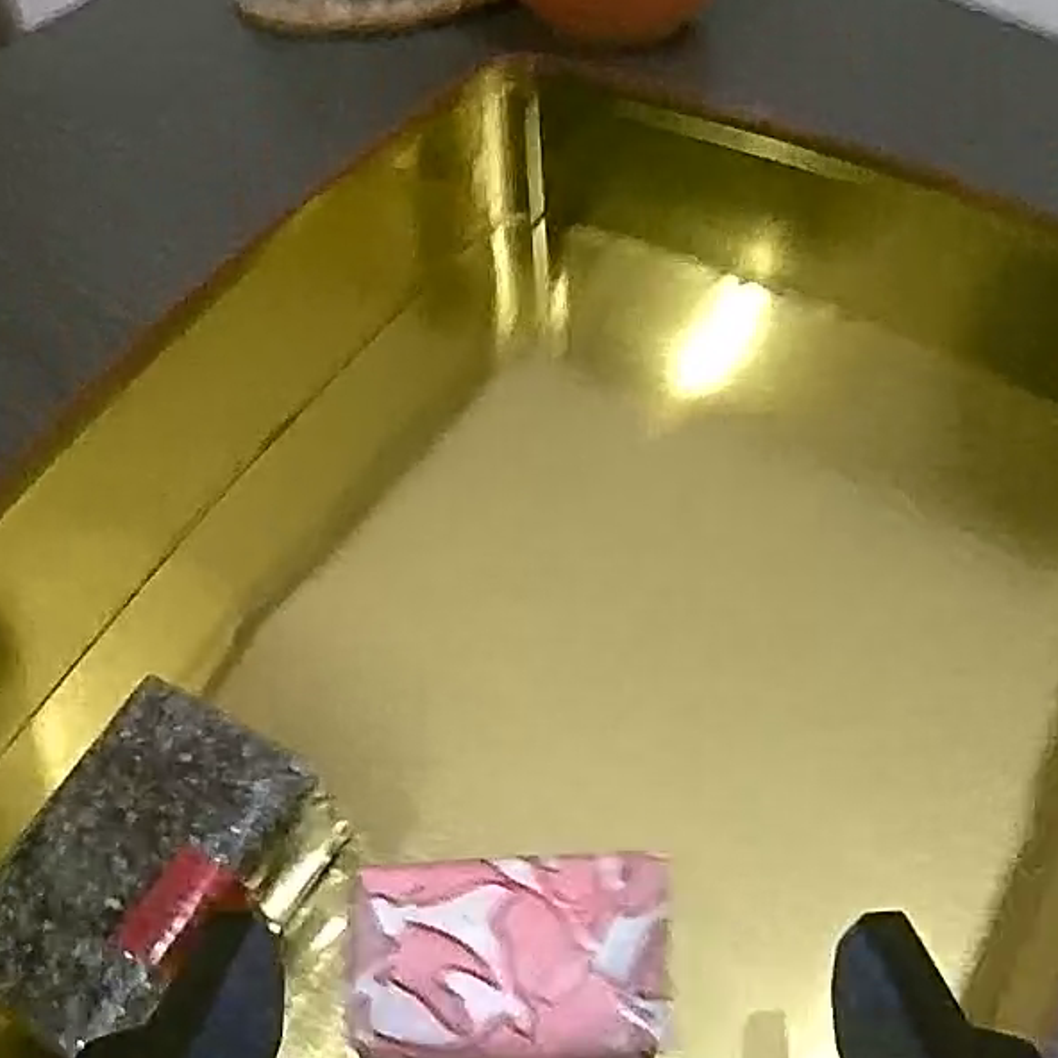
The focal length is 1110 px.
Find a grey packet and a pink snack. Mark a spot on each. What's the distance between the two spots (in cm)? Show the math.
Grey packet: at (131, 874), depth ≈ 15.3 cm
Pink snack: at (506, 994), depth ≈ 14.5 cm
Offset across the image ≈ 5.7 cm
Depth offset = 15.3 - 14.5 = 0.8 cm
Total distance = √(offset across the image² + depth offset²) = √(5.7² + 0.8²) = 5.8 cm
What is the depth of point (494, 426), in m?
0.233
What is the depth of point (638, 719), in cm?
19.5
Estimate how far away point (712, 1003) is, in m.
0.167
